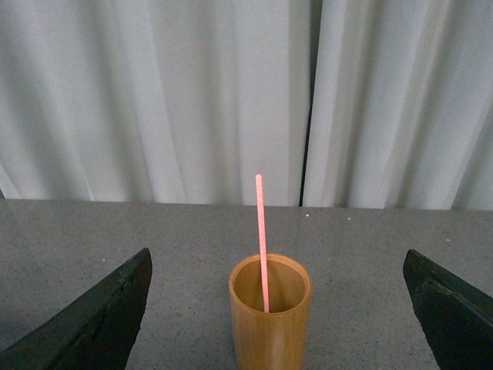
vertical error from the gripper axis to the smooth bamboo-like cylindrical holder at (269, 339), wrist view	Down 189 millimeters
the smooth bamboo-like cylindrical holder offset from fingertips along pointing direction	97 millimeters
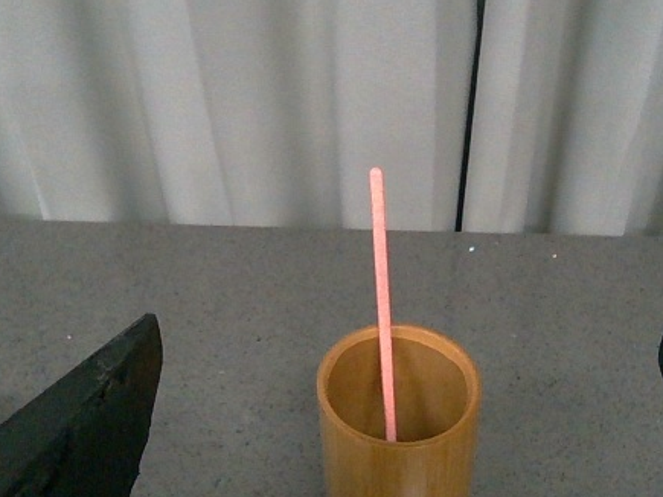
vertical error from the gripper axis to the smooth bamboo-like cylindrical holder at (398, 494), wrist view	Down 189 millimeters
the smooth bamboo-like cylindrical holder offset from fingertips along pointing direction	97 millimeters
